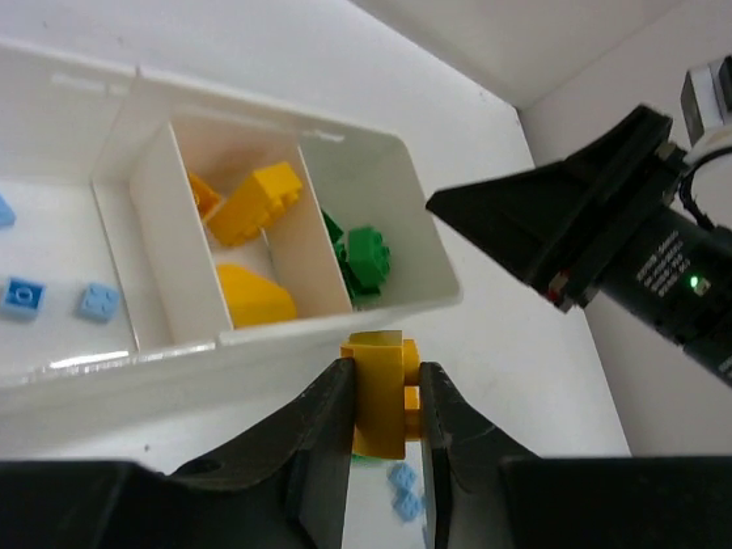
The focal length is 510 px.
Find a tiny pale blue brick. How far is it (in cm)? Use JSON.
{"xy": [100, 303], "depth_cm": 27.0}
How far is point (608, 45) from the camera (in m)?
0.789
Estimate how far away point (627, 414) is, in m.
0.761
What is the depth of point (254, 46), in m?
0.445
